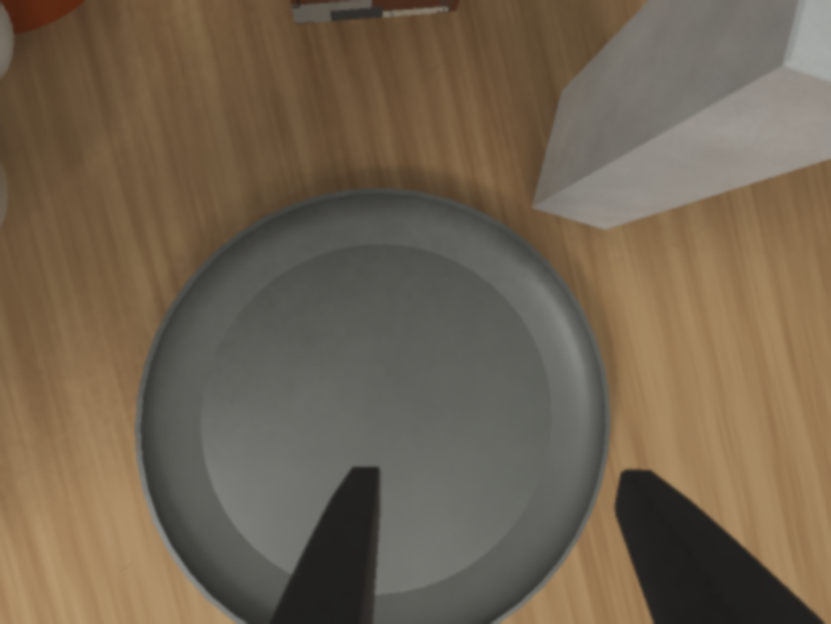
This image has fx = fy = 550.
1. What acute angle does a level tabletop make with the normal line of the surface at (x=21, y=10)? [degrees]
0°
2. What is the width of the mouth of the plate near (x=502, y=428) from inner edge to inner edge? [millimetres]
183 mm
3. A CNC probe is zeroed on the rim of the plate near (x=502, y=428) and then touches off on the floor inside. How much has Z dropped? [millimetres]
13 mm
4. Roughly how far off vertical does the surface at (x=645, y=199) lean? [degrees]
0°
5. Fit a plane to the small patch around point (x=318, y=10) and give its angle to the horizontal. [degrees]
90°
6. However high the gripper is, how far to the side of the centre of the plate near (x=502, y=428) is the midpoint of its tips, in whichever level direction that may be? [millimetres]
21 mm
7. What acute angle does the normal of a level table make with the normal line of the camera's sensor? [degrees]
6°
